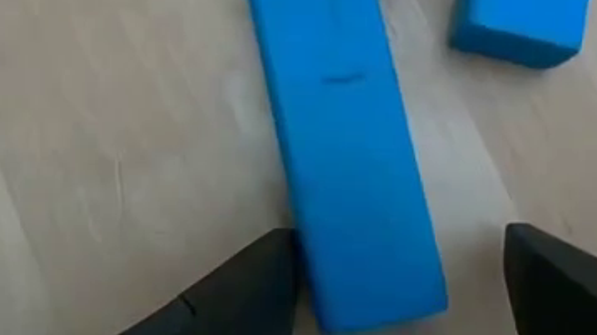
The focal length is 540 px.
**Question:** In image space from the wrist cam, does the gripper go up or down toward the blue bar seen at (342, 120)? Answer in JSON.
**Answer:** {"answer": "up"}

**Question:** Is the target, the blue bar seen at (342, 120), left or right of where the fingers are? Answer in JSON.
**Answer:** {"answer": "left"}

